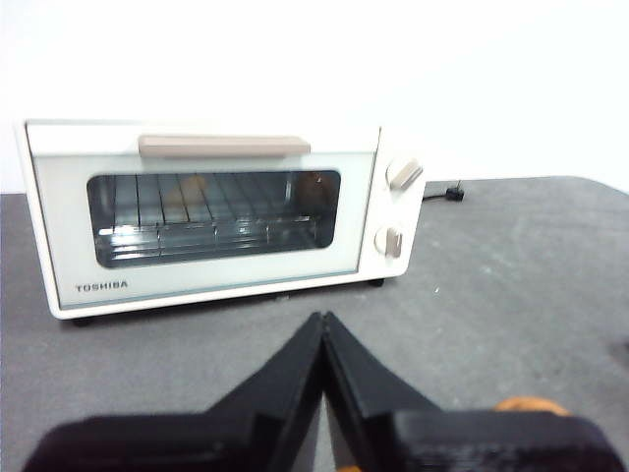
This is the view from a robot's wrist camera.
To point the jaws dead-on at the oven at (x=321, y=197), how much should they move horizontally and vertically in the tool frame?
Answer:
Left 0.1 centimeters, down 4.7 centimeters
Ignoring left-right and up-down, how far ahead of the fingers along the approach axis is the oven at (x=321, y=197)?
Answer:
Around 32.1 centimeters
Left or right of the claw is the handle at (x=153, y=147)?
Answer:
Left
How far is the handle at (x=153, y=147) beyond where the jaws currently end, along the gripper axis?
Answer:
Around 23.1 centimeters
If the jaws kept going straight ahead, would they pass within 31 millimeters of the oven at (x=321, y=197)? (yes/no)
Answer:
No
